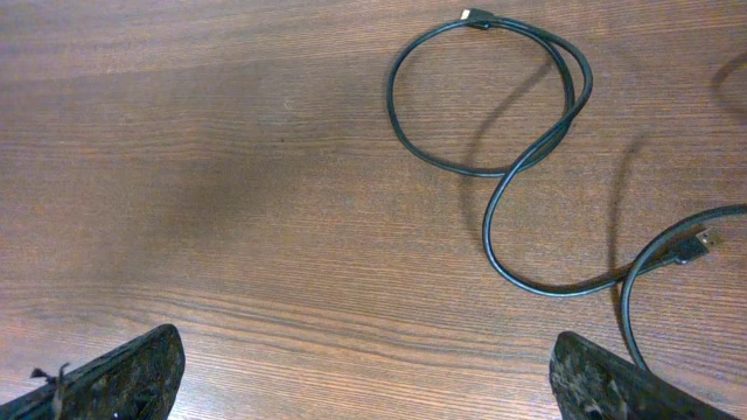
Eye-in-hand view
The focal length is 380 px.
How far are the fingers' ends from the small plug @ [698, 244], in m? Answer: around 0.280 metres
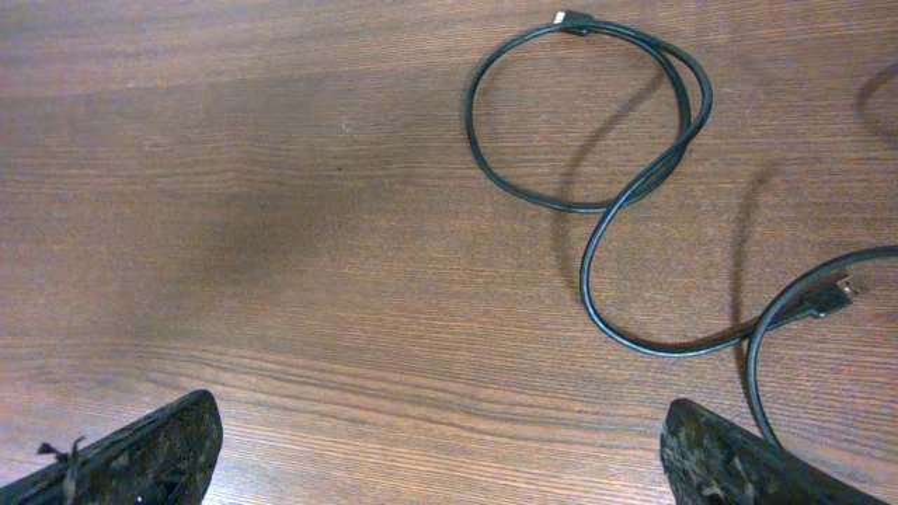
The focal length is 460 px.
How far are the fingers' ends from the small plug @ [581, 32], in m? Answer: around 0.331 metres
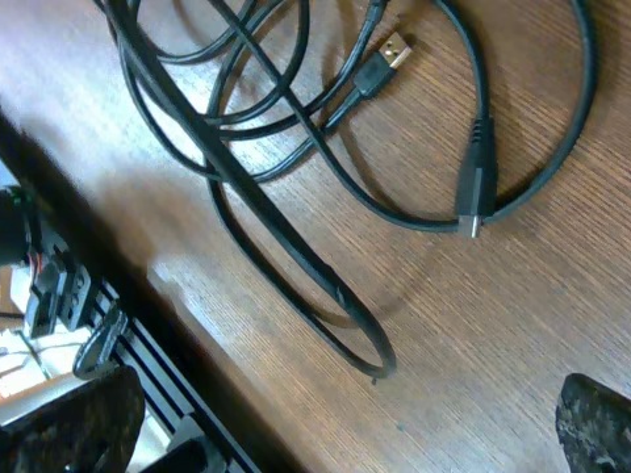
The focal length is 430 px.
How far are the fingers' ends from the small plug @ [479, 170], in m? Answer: around 0.119 metres
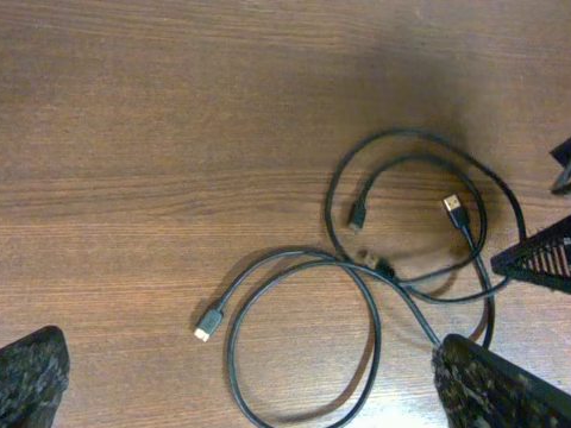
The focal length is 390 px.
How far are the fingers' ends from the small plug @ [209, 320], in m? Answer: around 0.229 metres
